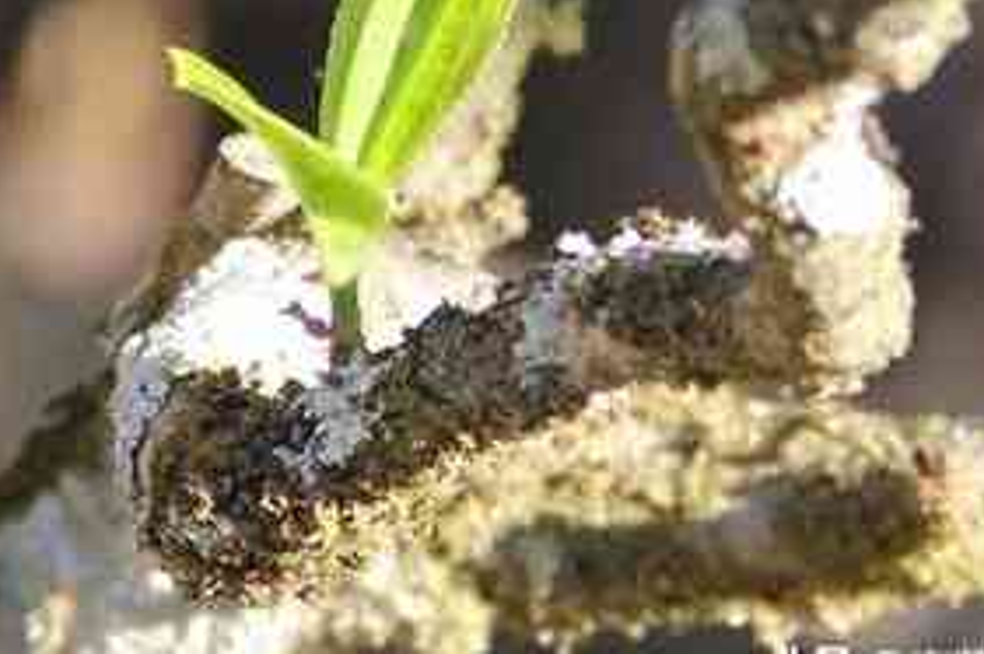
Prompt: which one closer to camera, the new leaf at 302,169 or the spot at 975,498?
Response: the new leaf at 302,169

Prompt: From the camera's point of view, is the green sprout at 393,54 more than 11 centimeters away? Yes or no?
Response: Yes.

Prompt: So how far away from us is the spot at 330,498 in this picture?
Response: 22.5 centimeters from the camera.

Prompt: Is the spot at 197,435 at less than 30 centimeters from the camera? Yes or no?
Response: Yes.

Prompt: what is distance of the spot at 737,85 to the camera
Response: Its depth is about 21.2 centimeters.

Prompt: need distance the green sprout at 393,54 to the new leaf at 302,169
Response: Estimated: 1.2 centimeters.

